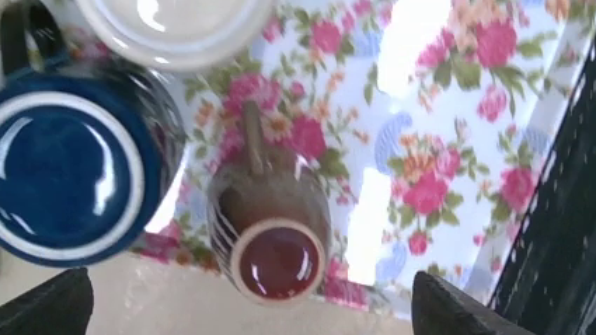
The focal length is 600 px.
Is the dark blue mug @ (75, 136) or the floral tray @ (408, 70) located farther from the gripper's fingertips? The floral tray.
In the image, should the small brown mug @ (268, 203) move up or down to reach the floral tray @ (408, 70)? Up.
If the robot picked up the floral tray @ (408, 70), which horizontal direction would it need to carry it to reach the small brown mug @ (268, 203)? Left.
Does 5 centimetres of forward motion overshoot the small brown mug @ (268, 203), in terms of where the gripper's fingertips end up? Nope.
